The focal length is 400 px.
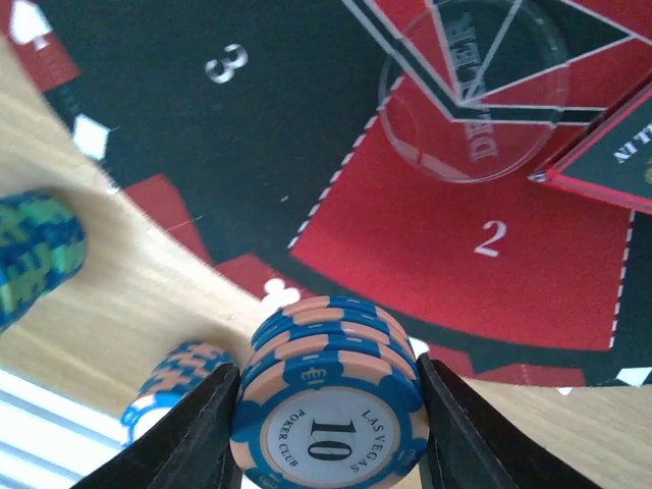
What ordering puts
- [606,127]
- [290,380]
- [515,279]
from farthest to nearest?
[515,279]
[606,127]
[290,380]

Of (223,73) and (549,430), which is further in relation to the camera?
(549,430)

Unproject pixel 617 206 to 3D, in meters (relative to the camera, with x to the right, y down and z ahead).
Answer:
(0.108, -0.015, 0.146)

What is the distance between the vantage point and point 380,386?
0.074m

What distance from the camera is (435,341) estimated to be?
167mm

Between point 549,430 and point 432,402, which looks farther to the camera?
point 549,430

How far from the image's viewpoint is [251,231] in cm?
15.7

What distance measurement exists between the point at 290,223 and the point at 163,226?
51mm

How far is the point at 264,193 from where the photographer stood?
152 millimetres

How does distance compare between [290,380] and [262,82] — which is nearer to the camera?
[290,380]

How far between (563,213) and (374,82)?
0.281 feet

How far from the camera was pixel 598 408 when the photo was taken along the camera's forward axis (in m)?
0.173

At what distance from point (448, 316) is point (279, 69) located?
0.115 meters

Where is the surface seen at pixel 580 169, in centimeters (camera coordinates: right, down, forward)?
(8.9, -2.7, 13.9)

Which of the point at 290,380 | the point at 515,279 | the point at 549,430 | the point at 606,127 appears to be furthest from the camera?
the point at 549,430

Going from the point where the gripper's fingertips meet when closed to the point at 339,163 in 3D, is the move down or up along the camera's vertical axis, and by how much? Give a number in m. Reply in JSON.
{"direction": "up", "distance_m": 0.063}

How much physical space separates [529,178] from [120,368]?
0.625 ft

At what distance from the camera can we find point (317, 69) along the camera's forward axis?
0.455 feet

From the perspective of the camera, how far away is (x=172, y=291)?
169 millimetres

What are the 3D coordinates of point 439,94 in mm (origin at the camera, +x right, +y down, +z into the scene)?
(39, -52, 137)

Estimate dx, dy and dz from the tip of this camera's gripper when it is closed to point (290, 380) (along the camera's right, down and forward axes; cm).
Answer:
(-0.7, -0.8, -2.3)

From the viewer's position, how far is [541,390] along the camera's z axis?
17.2 cm

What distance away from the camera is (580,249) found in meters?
0.152

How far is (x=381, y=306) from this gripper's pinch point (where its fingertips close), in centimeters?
7.1

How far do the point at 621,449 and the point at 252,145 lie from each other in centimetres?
20.9

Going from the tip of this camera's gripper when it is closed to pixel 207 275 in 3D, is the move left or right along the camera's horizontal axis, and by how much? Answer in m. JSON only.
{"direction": "left", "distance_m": 0.051}

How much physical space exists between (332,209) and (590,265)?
0.103 m
